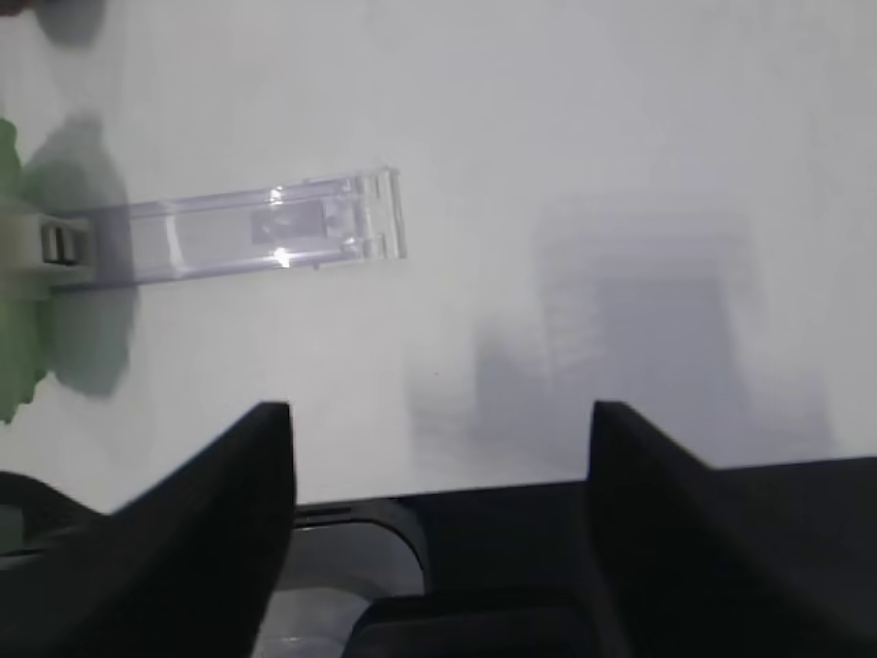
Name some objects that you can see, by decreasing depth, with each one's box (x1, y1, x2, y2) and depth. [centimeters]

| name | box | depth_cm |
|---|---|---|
| clear plastic box | [56, 169, 406, 289] | 28.2 |
| green object | [0, 119, 47, 424] | 25.2 |

